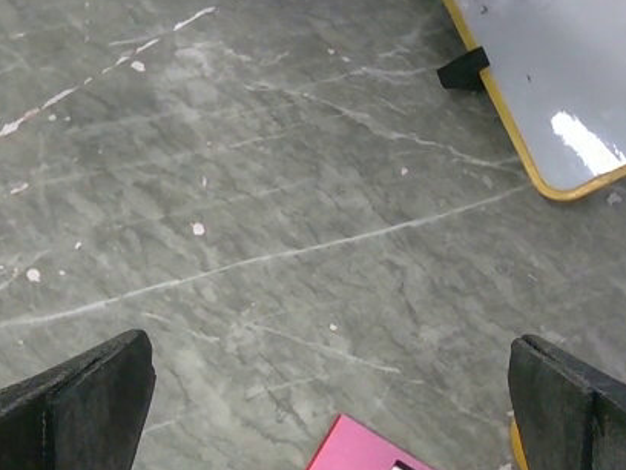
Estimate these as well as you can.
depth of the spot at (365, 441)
The spot at (365, 441) sits about 32.8 centimetres away.

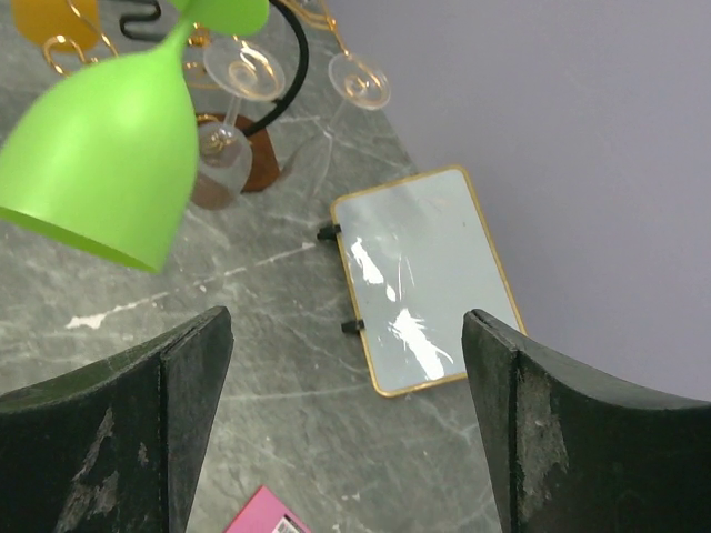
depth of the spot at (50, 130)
The spot at (50, 130) sits about 18.3 centimetres away.

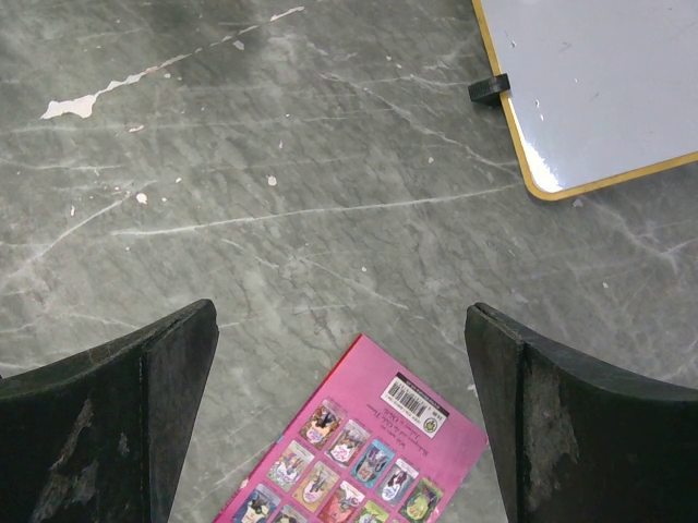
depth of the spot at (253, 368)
The spot at (253, 368) sits about 31.2 centimetres away.

